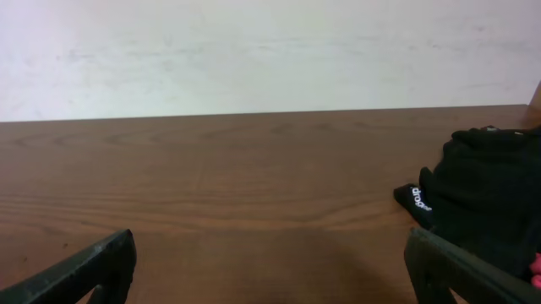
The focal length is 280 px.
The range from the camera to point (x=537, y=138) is three hundred seventy millimetres.
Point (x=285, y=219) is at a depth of three hundred thirty-seven millimetres.
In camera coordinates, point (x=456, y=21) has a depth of five hundred fifteen millimetres.
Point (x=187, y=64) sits five hundred sixty-eight millimetres from the camera.
